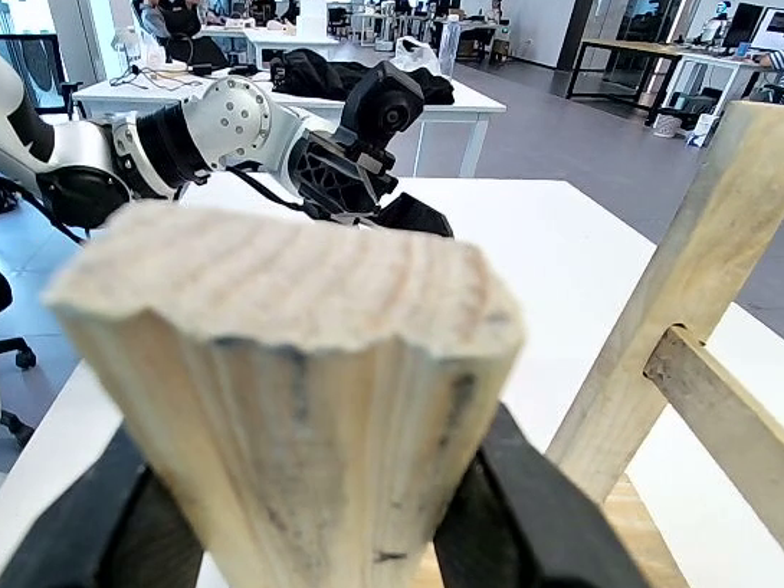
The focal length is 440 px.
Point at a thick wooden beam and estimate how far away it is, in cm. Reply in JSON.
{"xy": [732, 210], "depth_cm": 14.2}
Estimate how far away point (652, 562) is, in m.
0.241
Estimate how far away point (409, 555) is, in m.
0.077
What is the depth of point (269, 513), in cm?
6.6
